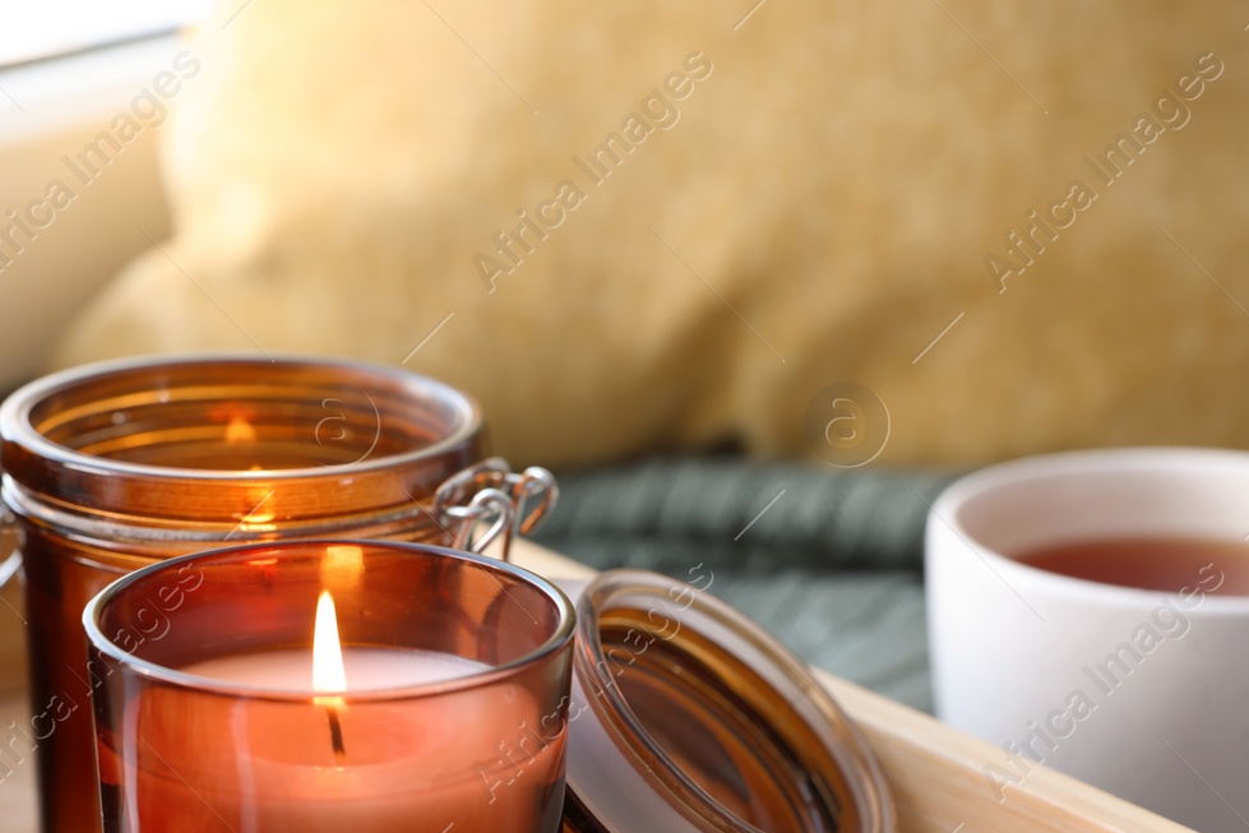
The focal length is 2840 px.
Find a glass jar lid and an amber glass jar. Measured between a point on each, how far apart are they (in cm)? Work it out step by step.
Glass jar lid: pixel (727, 792), depth ≈ 50.6 cm
Amber glass jar: pixel (204, 494), depth ≈ 46.9 cm
Gap in the image plane ≈ 10.2 cm
Depth gap = 50.6 − 46.9 = 3.7 cm
Straight-line distance = √(gap in the image plane² + depth gap²) = √(10.2² + 3.7²) = 10.9 cm
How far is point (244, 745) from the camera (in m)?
0.405
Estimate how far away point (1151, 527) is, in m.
0.614
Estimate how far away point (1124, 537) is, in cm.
61.2
